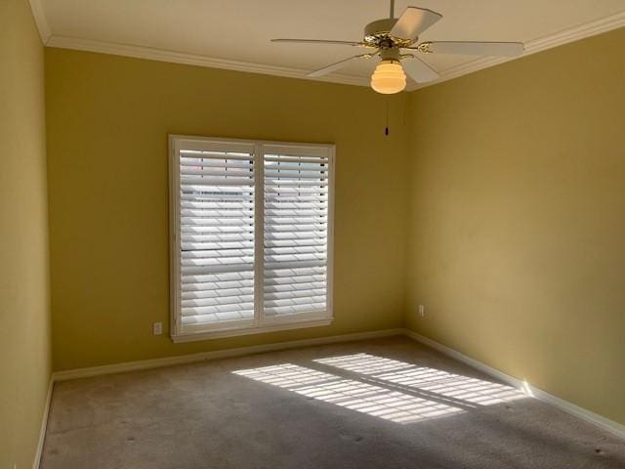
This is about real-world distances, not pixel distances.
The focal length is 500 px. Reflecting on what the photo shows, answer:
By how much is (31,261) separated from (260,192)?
2.11m

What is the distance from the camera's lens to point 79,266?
13.3 feet

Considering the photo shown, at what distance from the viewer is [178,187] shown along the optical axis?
4.27 meters

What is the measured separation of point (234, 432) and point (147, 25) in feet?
9.36

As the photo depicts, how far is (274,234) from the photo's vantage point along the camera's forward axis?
15.4 ft

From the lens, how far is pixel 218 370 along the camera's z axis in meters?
4.30

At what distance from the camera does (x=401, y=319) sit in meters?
5.49

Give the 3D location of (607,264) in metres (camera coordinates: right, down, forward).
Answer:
(1.97, 0.20, 3.33)

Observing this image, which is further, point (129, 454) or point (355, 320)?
point (355, 320)

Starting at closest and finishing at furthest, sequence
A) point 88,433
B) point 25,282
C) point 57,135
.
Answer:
point 25,282 → point 88,433 → point 57,135

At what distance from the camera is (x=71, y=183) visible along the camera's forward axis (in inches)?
156

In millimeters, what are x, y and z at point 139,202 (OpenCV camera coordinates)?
(-1458, -267, 4203)

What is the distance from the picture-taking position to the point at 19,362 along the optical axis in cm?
235

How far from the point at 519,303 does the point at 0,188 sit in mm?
3644

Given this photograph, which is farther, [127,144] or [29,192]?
[127,144]

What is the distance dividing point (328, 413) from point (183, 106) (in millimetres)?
2779

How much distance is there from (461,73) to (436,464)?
329 cm

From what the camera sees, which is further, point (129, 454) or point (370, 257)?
point (370, 257)

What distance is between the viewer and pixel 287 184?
469cm

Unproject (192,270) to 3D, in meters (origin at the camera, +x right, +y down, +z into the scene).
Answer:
(-1.05, 0.31, 4.38)

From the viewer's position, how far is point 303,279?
4891mm

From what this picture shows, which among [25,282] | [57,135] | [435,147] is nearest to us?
[25,282]

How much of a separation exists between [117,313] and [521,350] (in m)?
3.34
